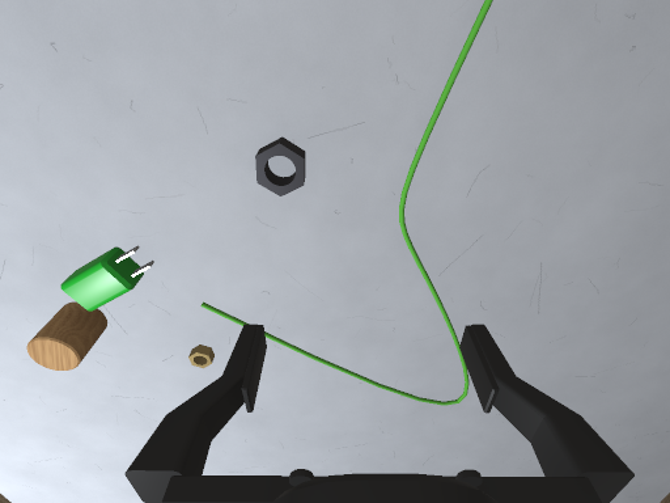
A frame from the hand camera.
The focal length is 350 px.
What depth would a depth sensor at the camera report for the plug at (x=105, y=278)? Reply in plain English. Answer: The camera is separated from the plug at (x=105, y=278) by 0.213 m.
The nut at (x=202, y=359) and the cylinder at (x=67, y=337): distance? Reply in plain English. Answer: The straight-line distance between the nut at (x=202, y=359) and the cylinder at (x=67, y=337) is 0.091 m.
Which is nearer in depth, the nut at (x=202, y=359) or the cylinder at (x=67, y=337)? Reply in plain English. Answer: Between the nut at (x=202, y=359) and the cylinder at (x=67, y=337), the one more in the foreground is the cylinder.
